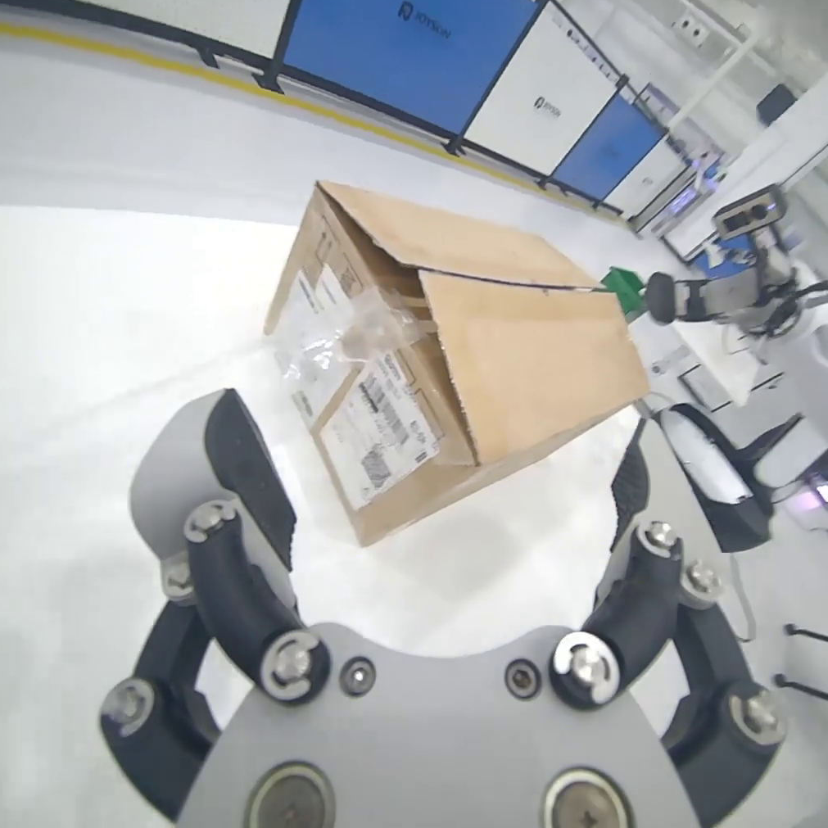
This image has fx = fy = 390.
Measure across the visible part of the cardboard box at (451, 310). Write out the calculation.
True span ≈ 33.2 cm
Endpoints: (290, 390), (563, 256)
Apparent span = √((563 - 290)² + (390 - 256)²) = 304 px
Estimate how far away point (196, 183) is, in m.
1.344
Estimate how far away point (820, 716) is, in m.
1.680
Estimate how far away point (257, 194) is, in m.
1.500
